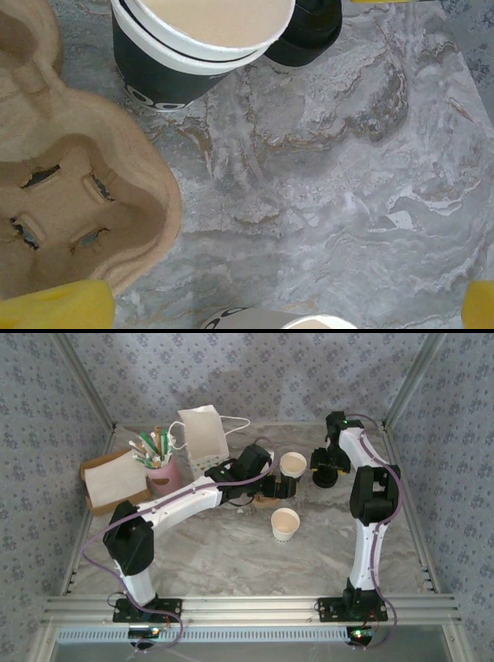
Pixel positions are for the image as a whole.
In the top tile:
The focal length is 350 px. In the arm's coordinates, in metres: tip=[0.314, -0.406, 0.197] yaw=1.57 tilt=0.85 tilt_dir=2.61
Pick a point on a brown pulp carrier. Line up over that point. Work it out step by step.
Brown pulp carrier: pixel (71, 195)
Going straight down, the gripper lands at: (160, 276)
Gap right in the image ≈ -0.060 m
Gap up in the image ≈ 0.048 m
Image right, in the arm's axes = (cos(yaw), sin(yaw)) = (cos(1.57), sin(1.57)) = (0.001, 1.000)
Image up, in the arm's axes = (-sin(yaw), cos(yaw)) = (-1.000, 0.001)
Move = gap right × image right + gap up × image up = -0.060 × (0.001, 1.000) + 0.048 × (-1.000, 0.001) = (-0.048, -0.060) m
Goal = tip + move = (0.314, -0.406) + (-0.048, -0.060) = (0.266, -0.466) m
Length of the move = √((-0.048)² + (-0.060)²) = 0.077 m
Already lined up (within 0.02 m)? 0.077 ≥ 0.02, so no
